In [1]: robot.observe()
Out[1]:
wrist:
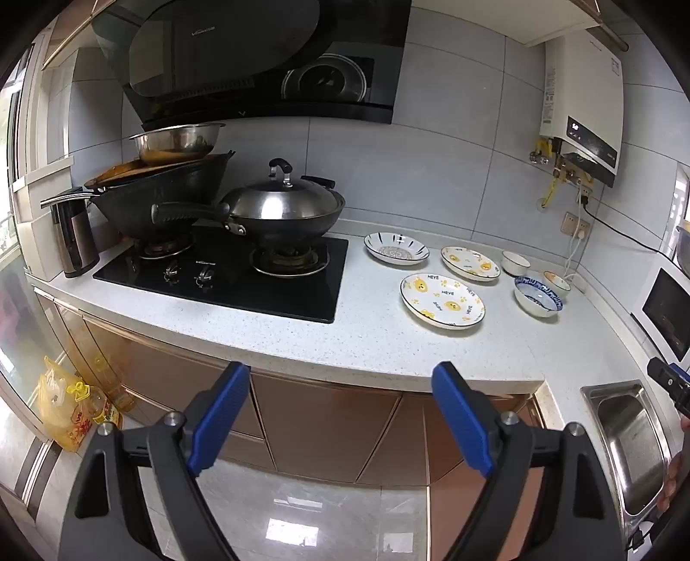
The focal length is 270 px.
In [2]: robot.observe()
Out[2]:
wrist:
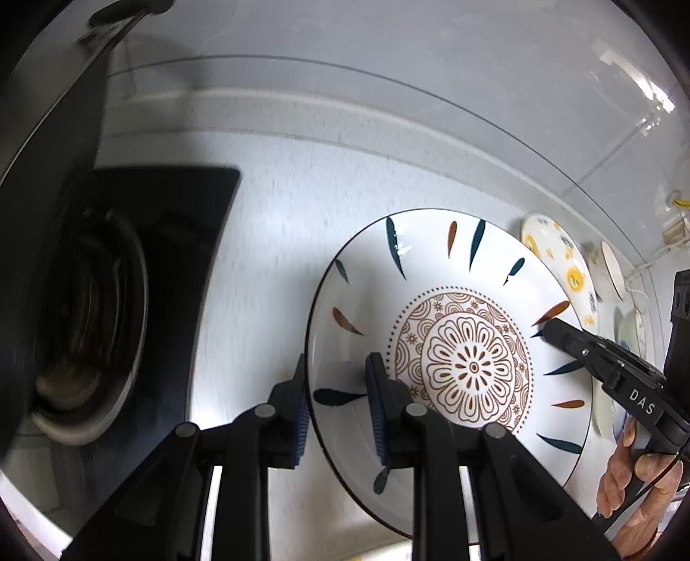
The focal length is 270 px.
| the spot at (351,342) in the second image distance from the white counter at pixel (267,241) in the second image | 3.4 inches |
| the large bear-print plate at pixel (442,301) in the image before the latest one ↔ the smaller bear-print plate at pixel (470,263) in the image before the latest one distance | 11.2 inches |
